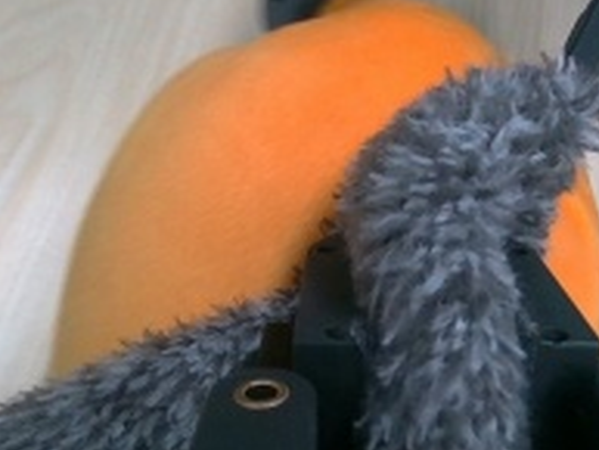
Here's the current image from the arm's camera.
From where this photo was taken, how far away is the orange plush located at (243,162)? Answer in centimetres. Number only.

11.0

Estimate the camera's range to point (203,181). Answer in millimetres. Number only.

113

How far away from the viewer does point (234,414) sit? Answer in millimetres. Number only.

68

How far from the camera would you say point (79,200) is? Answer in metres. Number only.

0.224

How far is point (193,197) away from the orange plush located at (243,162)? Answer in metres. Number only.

0.010

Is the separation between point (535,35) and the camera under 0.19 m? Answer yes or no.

no

